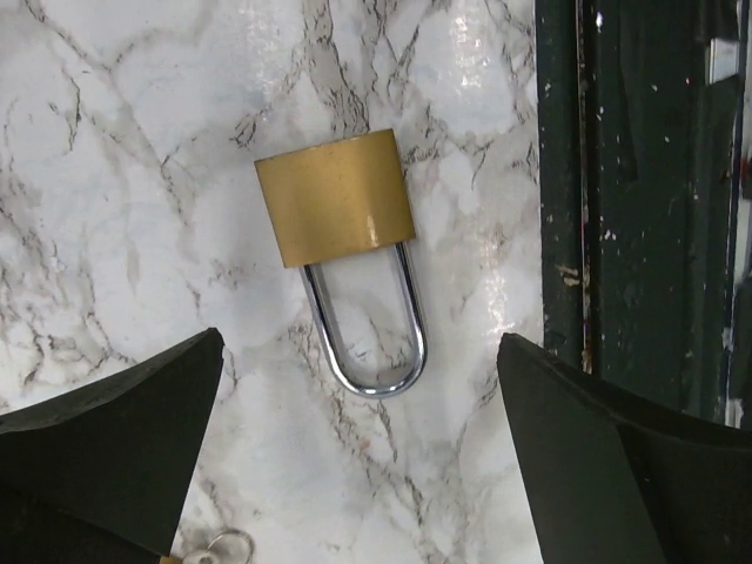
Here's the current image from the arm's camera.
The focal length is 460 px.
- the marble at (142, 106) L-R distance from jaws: left: 3.6 inches
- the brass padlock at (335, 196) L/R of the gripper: left
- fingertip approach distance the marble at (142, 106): 3.8 inches
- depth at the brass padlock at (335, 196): 7.1 inches
